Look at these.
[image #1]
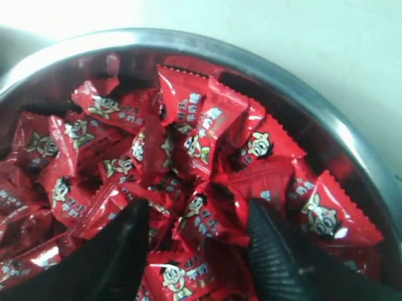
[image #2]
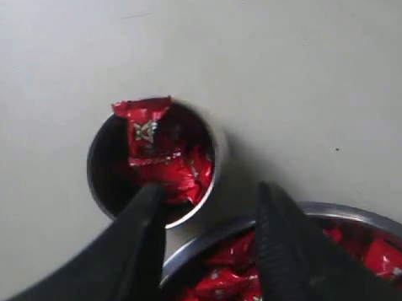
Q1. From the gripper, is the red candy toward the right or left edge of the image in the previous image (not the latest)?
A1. right

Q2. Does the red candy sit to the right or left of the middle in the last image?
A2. right

